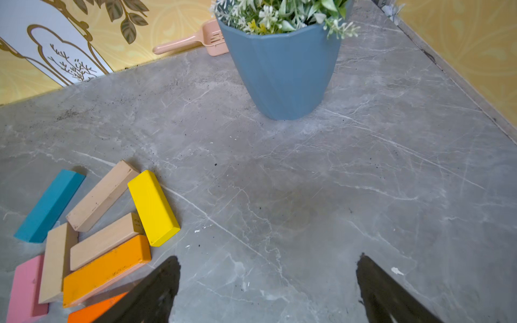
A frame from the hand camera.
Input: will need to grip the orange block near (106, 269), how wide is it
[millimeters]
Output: 33 mm
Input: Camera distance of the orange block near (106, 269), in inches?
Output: 7.9 in
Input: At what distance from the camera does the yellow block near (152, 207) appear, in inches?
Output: 8.7 in
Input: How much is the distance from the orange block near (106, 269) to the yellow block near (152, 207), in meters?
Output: 0.074 m
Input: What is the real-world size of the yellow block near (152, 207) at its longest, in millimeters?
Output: 92 mm
